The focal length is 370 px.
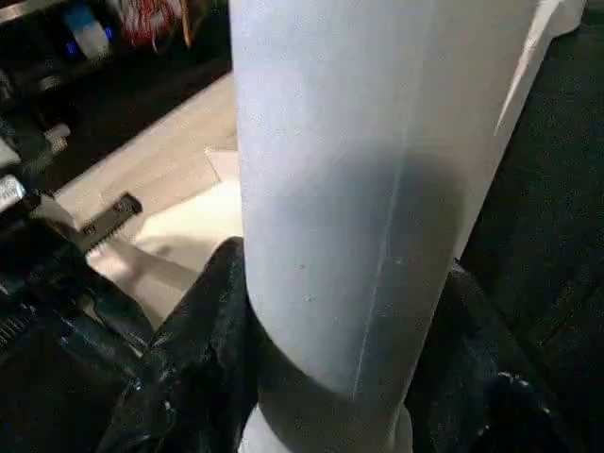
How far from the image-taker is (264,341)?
70 millimetres

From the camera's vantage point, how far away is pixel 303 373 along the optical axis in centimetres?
6.9

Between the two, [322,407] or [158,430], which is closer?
[158,430]

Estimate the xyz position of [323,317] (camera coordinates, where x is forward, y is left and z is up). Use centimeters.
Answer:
(6.1, -0.3, -1.4)

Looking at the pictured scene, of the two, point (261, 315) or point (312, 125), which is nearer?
point (312, 125)

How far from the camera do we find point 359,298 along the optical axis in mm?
58

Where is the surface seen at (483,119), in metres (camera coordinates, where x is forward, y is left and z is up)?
(0.046, -0.022, 0.014)

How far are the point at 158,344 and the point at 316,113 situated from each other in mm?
42

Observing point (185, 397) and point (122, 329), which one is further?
point (122, 329)

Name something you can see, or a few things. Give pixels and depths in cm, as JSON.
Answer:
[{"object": "tube", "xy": [377, 189], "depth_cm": 4.9}]

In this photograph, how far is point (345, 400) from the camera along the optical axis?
0.235 ft

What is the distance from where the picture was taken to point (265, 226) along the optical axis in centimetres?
5.7

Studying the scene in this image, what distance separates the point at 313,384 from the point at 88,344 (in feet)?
0.644

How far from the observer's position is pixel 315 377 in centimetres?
6.8

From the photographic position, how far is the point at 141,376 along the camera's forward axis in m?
0.053

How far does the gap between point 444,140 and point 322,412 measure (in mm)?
57

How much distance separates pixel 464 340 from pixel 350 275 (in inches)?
0.97

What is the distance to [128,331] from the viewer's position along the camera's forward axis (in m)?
0.218
